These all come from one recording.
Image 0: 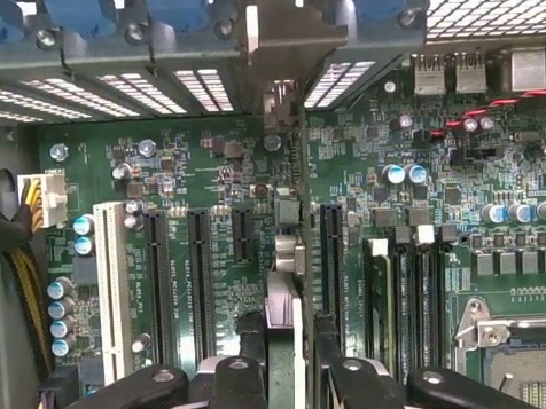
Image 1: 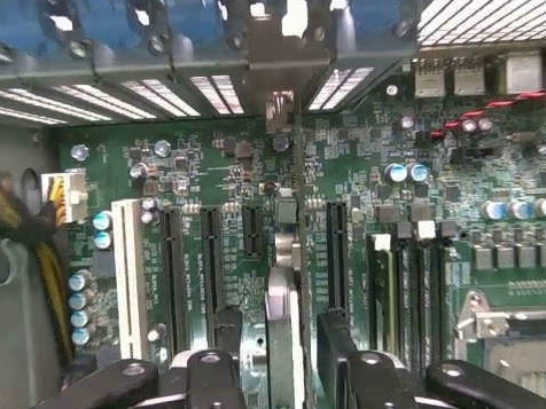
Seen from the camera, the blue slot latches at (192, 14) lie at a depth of 9.9 cm.
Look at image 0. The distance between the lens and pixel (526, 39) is 17.3 cm.
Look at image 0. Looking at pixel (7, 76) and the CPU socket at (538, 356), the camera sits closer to pixel (7, 76).
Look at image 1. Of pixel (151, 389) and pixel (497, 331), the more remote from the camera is pixel (497, 331).
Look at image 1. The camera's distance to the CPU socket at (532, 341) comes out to 22.6 cm.
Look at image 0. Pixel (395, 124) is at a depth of 20.6 cm.
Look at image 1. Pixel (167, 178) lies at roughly 22.1 cm from the camera.
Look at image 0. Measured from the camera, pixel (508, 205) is 21.4 cm away.
